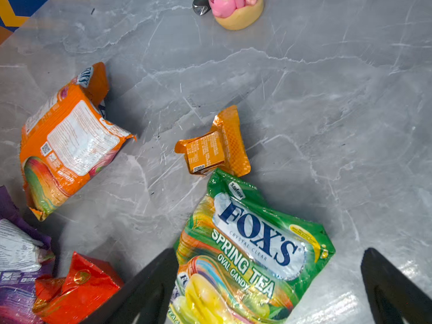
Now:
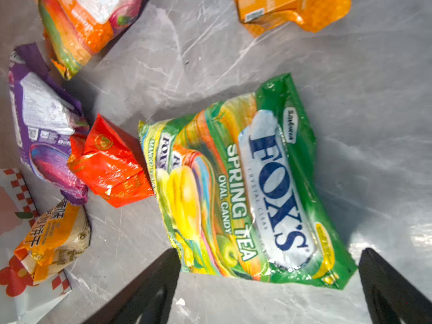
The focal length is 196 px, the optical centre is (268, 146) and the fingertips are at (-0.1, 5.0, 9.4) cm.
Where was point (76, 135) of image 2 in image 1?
[45, 276]
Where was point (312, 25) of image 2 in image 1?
[234, 173]
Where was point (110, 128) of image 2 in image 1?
[87, 262]
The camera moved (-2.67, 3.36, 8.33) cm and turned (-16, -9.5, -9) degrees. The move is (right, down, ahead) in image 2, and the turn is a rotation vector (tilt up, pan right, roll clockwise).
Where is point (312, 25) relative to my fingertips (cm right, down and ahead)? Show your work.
Same point in image 1: (234, 173)
Lens distortion: small, but non-square pixels can throw off triangulation
Depth by eye ~ 11.6 cm
Right of the camera ~ 2.6 cm
Down from the camera ~ -6.8 cm
Offset = (right, down, depth) - fingertips = (2.6, -6.8, 11.6) - (-0.1, 5.0, 9.4) = (2.7, -11.8, 2.2) cm
Is that point where the fingertips would close? no
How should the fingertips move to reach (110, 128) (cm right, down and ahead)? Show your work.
Same point in image 1: (87, 262)
Lens distortion: small, but non-square pixels can throw off triangulation
Depth by eye ~ 16.7 cm
Right of the camera = (x - centre x) * depth / focal length = (110 - 268) * 16.7 / 196 = -13.5 cm
Down from the camera = (y - centre y) * depth / focal length = (128 - 146) * 16.7 / 196 = -1.5 cm
Offset = (right, down, depth) - fingertips = (-13.5, -1.5, 16.7) - (-0.1, 5.0, 9.4) = (-13.4, -6.5, 7.3) cm
Is that point where the fingertips would close? no
